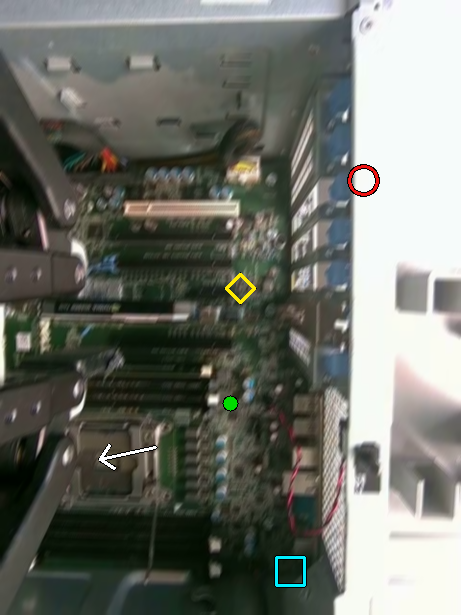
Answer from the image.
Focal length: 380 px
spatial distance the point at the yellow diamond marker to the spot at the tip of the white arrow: 17.6 cm
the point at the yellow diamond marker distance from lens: 29.4 cm
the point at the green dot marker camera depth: 29.7 cm
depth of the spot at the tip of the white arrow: 30.0 cm
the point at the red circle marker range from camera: 14.1 cm
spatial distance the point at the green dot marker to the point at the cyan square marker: 14.5 cm
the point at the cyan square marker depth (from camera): 30.0 cm
